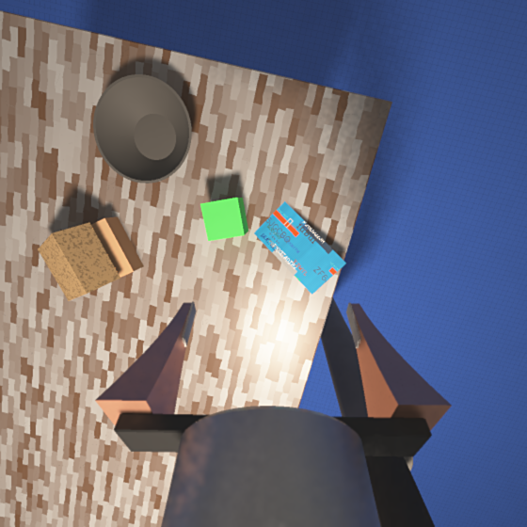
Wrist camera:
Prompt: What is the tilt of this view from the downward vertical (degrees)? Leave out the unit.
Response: 13

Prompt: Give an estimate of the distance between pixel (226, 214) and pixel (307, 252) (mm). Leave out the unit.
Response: 120

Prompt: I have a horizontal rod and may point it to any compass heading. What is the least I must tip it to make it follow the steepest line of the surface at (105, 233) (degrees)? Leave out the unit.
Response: 1

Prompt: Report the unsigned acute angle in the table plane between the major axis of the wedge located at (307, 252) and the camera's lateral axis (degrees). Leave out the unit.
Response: 44

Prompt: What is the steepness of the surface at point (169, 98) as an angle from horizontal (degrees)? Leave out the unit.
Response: 52

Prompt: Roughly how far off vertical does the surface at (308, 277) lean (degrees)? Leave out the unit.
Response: 77

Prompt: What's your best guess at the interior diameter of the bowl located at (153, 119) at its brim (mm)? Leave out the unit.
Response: 116

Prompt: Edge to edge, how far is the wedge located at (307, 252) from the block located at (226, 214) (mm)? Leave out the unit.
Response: 8

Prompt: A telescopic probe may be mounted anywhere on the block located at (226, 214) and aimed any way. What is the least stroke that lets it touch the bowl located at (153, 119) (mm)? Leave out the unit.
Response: 49

